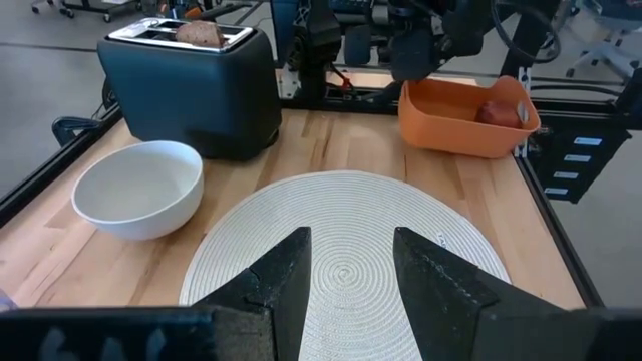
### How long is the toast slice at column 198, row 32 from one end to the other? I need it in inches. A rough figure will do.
approximately 3 in

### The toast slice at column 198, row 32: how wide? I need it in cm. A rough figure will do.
approximately 3 cm

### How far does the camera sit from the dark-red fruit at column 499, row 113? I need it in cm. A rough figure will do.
approximately 54 cm

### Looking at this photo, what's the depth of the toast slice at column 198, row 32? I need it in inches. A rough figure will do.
approximately 17 in

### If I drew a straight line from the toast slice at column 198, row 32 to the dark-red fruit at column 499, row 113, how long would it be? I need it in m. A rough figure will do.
approximately 0.48 m

